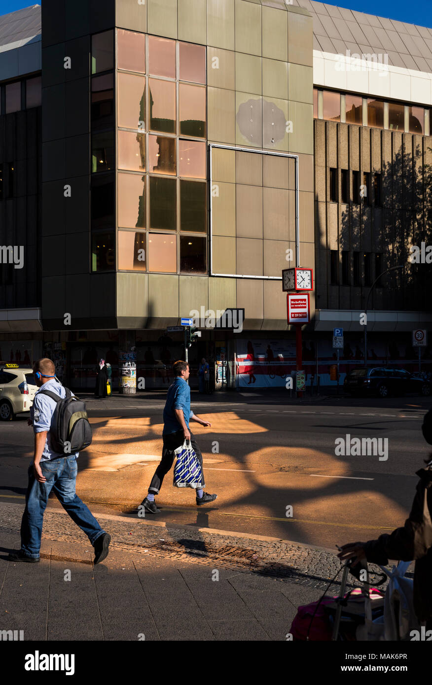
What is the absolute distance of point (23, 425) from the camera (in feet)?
64.5

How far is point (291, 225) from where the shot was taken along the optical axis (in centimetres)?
3784

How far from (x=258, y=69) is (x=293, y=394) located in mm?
17201

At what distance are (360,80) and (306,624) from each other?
42967 mm

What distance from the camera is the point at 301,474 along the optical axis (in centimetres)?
1101

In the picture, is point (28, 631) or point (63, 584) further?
point (63, 584)

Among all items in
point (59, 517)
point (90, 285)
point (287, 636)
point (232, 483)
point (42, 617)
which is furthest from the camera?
point (90, 285)

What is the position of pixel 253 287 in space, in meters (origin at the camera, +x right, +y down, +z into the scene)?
(1.95, -2.91, 36.56)

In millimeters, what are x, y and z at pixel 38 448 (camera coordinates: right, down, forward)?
(-1523, 909, 5984)

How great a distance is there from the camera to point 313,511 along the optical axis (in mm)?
8477

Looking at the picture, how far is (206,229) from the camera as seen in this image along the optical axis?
116 feet

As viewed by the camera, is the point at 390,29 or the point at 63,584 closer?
the point at 63,584

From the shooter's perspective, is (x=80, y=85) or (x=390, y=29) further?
(x=390, y=29)

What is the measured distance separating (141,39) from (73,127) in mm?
5386

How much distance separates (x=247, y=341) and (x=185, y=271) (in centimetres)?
598

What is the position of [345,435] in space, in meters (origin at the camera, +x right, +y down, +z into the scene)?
(2.90, 2.08, 15.52)

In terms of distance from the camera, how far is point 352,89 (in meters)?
41.3

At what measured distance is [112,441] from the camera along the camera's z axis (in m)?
15.1

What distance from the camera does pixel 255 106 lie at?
3647 centimetres

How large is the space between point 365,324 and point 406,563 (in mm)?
33719

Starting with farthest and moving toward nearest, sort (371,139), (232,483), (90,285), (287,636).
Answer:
(371,139)
(90,285)
(232,483)
(287,636)

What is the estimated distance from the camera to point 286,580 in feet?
17.6
